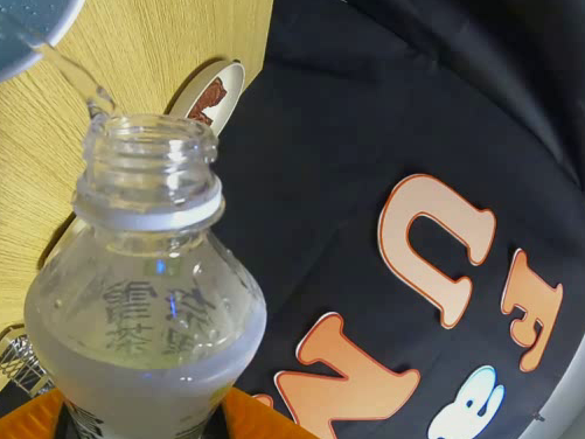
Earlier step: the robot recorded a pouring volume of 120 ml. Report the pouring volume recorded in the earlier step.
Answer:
The recorded pouring volume was 120 ml.
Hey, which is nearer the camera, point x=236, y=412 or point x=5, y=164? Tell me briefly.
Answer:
Going with point x=236, y=412.
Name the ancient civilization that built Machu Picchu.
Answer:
The Inca
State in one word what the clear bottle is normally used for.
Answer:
Drinking
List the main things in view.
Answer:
Clear bottle, orange gripper fingers, wooden surface, black cloth, orange letters, white dish, wire object, part of a bluish container
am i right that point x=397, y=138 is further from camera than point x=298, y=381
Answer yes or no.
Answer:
Yes.
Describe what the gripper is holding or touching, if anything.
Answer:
The gripper is holding an open clear plastic bottle with liquid in it.
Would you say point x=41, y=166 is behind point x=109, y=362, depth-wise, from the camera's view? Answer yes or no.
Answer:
Yes.
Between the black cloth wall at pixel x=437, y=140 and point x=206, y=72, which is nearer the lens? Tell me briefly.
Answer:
Point x=206, y=72, I think.
